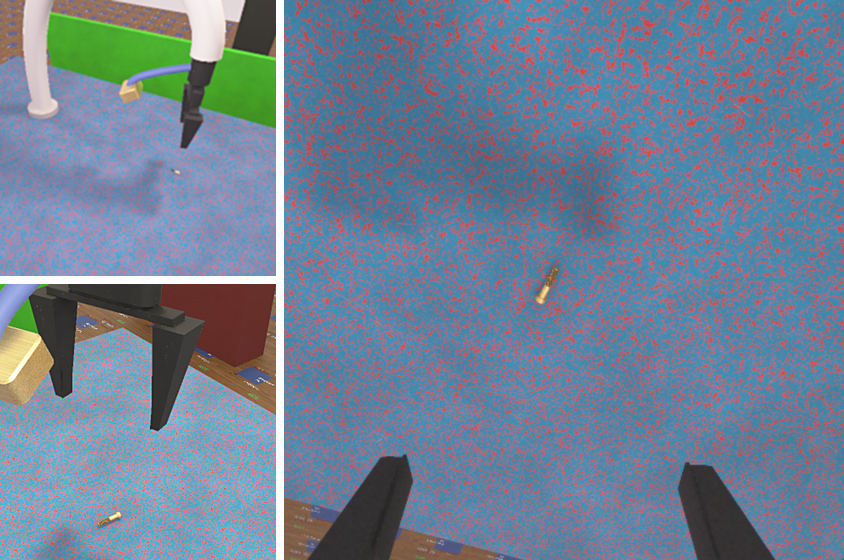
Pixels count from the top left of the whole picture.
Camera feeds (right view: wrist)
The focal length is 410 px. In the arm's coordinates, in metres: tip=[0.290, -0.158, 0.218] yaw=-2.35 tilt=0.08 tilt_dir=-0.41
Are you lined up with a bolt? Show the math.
Bolt: at (546, 285)
Going straight down, the gripper lands at: (553, 284)
Gap right in the picture ≈ -0.004 m
Gap up in the picture ≈ 0.001 m
Picture right, in the arm's axes = (cos(yaw), sin(yaw)) = (cos(-2.35), sin(-2.35)) = (-0.703, -0.711)
Picture up, in the arm's axes = (-sin(yaw), cos(yaw)) = (0.711, -0.703)
Move = gap right × picture right + gap up × picture up = -0.004 × (-0.703, -0.711) + 0.001 × (0.711, -0.703) = (0.004, 0.002) m
Goal = tip + move = (0.290, -0.158) + (0.004, 0.002) = (0.294, -0.156) m
Length of the move = √(0.004² + 0.002²) = 0.004 m
Lined up (within 0.02 m)? 0.004 < 0.02, so yes
